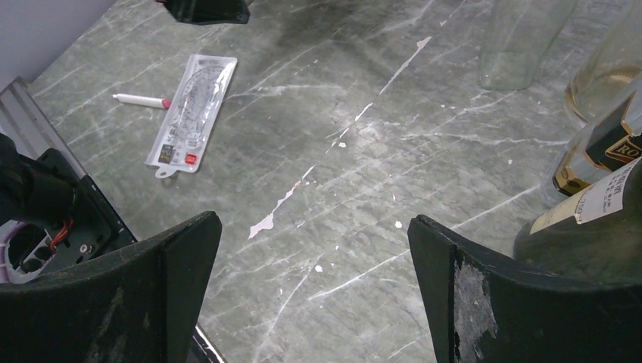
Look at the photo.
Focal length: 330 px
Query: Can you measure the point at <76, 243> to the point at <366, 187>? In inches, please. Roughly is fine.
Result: 15 inches
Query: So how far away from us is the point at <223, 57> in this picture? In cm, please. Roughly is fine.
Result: 47 centimetres
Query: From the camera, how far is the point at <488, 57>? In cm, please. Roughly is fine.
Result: 35 centimetres
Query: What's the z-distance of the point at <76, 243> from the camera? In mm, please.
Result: 413 millimetres
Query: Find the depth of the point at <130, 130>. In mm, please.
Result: 469 millimetres
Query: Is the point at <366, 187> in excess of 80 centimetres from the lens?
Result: No
